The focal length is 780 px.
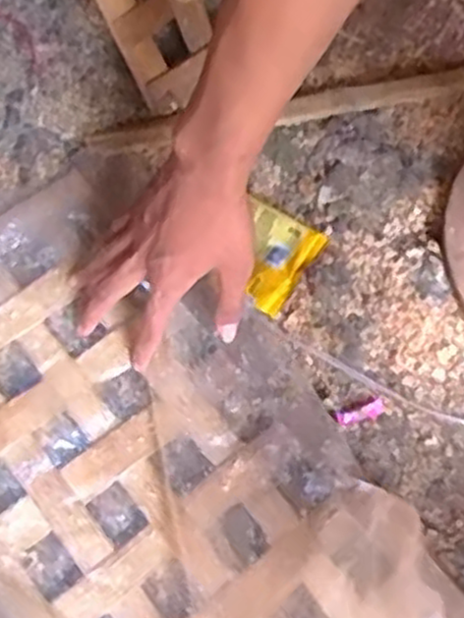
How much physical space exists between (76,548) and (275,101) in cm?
33.6

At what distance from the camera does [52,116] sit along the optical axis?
699mm

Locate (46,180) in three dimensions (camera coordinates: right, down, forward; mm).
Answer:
(-160, -111, 668)

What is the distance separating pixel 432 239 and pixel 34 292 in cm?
34.2

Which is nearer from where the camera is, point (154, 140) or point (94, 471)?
point (94, 471)

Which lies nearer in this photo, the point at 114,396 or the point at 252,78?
the point at 252,78

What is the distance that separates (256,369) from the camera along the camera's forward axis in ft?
1.974

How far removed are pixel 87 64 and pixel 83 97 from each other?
0.037m

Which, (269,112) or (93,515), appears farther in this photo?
(93,515)

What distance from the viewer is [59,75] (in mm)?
714

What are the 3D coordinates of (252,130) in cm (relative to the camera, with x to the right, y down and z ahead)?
(1.1, -10.3, 45.1)

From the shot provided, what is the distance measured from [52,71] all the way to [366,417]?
420 millimetres

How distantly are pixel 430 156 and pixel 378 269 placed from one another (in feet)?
0.426

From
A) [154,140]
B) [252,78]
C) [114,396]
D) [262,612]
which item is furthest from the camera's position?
[154,140]

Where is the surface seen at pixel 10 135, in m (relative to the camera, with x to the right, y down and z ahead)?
(-0.198, -0.155, 0.692)

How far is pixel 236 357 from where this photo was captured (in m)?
0.608

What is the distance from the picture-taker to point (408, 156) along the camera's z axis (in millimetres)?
720

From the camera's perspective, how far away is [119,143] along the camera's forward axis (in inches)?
27.12

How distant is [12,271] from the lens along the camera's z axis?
628mm

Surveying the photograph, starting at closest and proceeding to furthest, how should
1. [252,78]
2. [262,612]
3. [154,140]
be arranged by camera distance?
1. [252,78]
2. [262,612]
3. [154,140]

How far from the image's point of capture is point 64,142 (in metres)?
0.687

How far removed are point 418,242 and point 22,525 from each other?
40.1cm

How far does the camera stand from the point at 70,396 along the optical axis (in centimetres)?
59.0
